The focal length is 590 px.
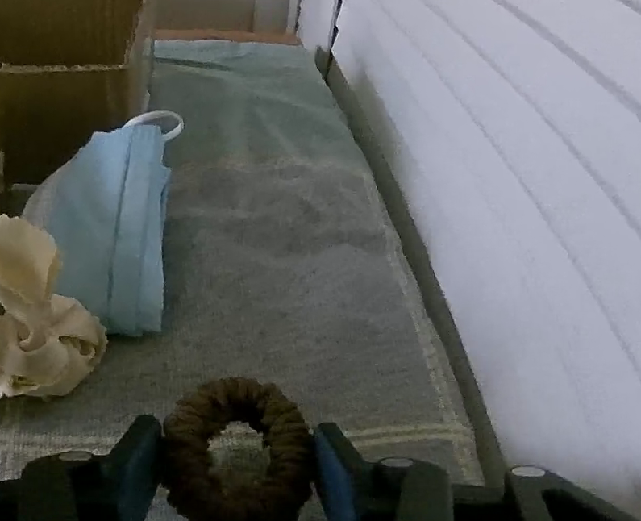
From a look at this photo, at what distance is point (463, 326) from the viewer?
242mm

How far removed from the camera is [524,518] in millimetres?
75

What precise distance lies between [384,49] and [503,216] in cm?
18.2

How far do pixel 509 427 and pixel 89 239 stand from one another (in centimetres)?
16.1

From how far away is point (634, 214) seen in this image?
144 millimetres

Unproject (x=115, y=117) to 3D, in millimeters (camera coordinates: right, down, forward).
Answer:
(-88, -64, 249)

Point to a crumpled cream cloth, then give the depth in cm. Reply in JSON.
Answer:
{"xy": [32, 323], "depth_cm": 14.7}

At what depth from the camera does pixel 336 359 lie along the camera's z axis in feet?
0.694

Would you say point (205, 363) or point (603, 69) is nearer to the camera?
point (603, 69)

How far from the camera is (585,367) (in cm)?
16.2

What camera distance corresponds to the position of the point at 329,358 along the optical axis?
21.1 centimetres

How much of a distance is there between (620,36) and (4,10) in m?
0.340

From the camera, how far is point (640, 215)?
0.465 feet

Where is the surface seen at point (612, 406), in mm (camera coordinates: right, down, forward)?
(81, 38, 148)

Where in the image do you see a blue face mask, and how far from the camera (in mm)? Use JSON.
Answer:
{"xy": [122, 225], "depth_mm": 202}

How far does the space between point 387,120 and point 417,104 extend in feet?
0.146

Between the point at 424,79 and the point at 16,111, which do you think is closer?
the point at 16,111

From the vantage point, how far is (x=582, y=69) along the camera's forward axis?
6.51 inches

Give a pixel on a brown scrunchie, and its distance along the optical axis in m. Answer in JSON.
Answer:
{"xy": [235, 398], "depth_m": 0.137}
